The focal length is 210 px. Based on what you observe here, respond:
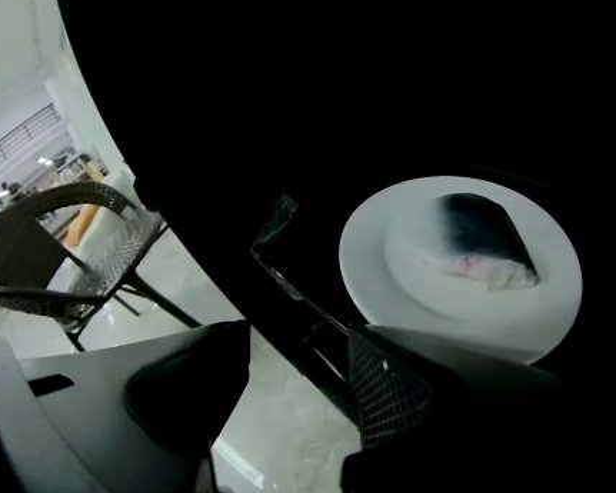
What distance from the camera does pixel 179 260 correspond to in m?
0.976

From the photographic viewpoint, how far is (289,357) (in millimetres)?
321

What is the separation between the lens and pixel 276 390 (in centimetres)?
50.9

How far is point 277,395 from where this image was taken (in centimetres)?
50.0

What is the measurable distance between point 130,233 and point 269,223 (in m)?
0.549

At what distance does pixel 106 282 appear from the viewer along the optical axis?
13.99 inches

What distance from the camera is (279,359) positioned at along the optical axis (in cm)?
56.1

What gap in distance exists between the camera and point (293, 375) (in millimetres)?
525

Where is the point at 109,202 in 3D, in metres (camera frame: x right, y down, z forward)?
(-0.656, -0.129, 0.546)

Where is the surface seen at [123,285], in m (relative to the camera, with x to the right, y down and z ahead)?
(-0.360, 0.086, 0.347)

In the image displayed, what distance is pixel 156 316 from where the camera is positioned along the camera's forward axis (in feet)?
2.475

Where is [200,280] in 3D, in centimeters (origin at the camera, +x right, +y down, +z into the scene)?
(-43.9, 14.9, 83.7)

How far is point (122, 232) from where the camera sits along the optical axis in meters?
0.531
